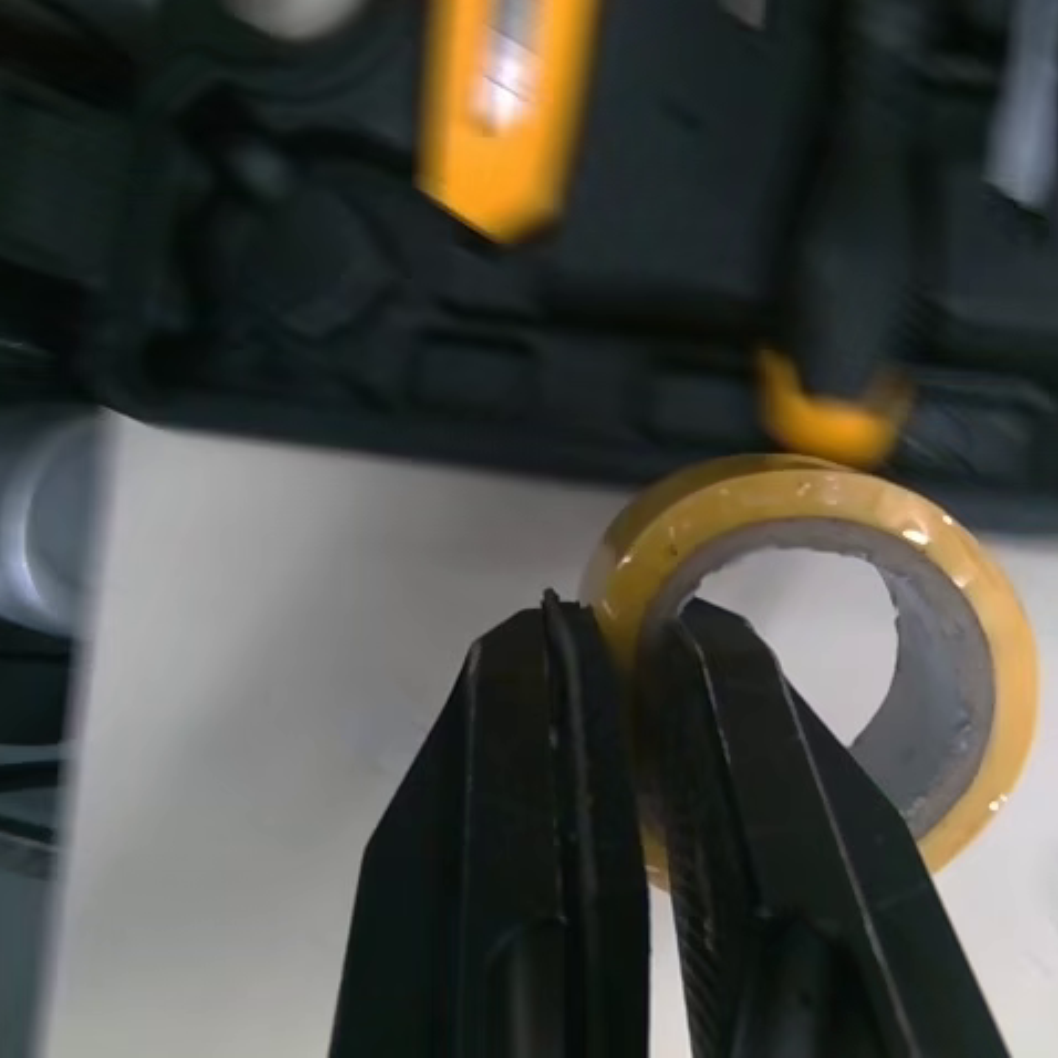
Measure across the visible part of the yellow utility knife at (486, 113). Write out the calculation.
Physical span: about 3.2 cm
Edges: (418, 108), (581, 122)
Apparent span = sqrt((581 - 418)^2 + (122 - 108)^2) = 164 px
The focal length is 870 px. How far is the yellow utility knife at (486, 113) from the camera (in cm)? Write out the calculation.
Distance from the camera = focal length * physical span / apparent span = 870 * 3.2 / 164 = 17.0 cm
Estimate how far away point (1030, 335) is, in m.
0.147
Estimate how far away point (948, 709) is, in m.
0.093
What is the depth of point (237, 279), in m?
0.171
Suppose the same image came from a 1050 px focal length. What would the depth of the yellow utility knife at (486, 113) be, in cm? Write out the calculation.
Distance from the camera = focal length * physical span / apparent span = 1050 * 3.2 / 164 = 20.5 cm
